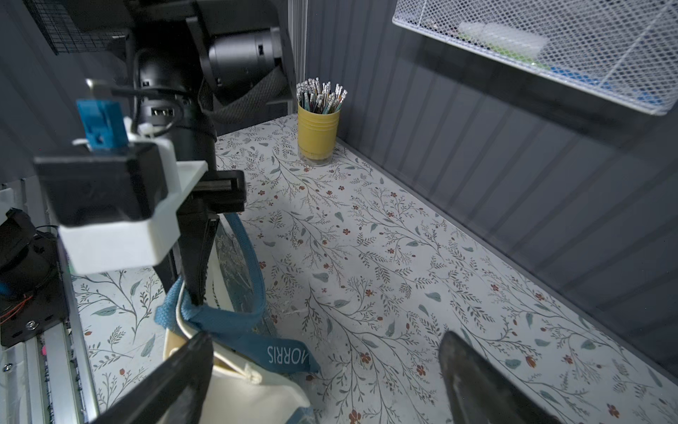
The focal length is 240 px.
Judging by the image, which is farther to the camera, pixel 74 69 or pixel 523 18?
pixel 74 69

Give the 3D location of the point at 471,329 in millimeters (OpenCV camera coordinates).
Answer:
(241, 201, 451)

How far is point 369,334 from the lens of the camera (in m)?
0.417

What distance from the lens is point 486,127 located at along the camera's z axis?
533 millimetres

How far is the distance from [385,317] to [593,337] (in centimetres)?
40.4

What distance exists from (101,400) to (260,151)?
0.578 meters

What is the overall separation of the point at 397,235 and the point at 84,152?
1.802 ft

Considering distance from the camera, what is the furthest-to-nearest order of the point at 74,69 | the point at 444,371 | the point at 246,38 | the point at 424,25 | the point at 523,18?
the point at 74,69
the point at 424,25
the point at 523,18
the point at 246,38
the point at 444,371

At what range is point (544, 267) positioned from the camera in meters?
0.564

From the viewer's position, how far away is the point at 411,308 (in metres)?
0.459

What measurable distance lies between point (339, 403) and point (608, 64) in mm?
541

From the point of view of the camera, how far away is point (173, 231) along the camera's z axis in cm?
9.7

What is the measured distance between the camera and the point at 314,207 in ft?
1.938

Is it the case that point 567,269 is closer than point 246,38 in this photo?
No

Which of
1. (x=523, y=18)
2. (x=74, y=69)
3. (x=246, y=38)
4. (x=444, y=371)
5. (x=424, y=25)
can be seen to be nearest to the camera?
(x=444, y=371)

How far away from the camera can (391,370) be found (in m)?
0.386

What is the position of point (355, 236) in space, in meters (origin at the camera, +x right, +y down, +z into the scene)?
(0.036, 0.052, 0.552)

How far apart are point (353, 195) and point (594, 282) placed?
0.529 m

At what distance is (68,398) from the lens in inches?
11.90

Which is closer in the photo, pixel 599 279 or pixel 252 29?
pixel 252 29

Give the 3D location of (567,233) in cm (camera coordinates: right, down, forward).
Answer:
(46.5, 4.1, 50.7)

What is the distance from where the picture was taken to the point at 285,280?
1.496 feet

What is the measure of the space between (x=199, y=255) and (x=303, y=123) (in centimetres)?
51.4
